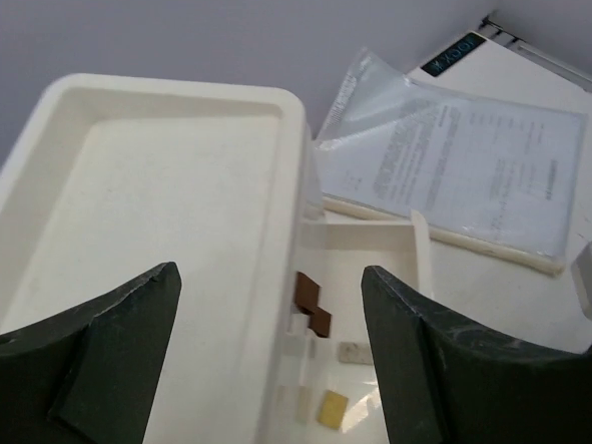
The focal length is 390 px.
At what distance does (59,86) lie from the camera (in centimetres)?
28.9

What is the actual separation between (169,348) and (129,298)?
0.126 meters

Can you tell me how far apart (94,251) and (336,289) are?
287 mm

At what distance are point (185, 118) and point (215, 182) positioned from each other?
0.223 ft

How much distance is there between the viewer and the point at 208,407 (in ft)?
0.651

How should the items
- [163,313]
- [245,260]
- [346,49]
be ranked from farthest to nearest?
1. [346,49]
2. [245,260]
3. [163,313]

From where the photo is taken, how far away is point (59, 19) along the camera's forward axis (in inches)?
11.78

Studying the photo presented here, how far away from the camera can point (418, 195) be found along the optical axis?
1.662 ft

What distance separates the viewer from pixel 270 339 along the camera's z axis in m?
0.211

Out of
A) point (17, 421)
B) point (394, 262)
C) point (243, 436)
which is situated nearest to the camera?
point (17, 421)

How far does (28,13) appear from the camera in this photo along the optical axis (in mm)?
285

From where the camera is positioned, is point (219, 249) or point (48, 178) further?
point (48, 178)

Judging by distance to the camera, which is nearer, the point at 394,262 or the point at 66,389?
the point at 66,389

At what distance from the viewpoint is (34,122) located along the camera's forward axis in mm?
276

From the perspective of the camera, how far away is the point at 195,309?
0.226 m

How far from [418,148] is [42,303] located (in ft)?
1.535

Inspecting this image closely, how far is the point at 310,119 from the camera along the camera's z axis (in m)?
0.560

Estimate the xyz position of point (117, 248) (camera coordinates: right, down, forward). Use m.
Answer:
(-0.118, 0.017, 0.255)

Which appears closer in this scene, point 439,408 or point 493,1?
point 439,408

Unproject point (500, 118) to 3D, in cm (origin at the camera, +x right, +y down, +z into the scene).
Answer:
(27.8, -14.0, 54.3)

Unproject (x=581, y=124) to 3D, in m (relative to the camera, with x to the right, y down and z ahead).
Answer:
(0.370, -0.126, 0.519)

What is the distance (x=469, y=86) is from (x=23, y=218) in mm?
579

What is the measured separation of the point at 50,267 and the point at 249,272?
139mm
